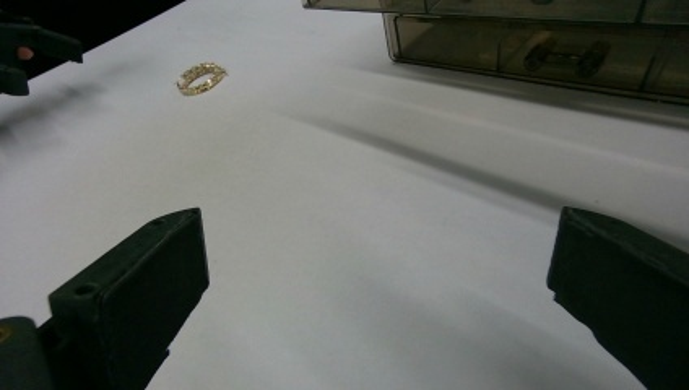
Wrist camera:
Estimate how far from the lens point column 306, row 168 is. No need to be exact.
21 cm.
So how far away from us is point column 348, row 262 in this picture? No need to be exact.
15 cm.
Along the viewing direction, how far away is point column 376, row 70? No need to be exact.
27 cm.
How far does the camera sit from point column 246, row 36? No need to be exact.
39 cm.
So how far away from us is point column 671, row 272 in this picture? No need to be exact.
6 cm.
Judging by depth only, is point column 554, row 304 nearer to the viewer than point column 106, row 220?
Yes.
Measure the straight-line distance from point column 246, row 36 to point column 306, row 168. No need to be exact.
26 cm.
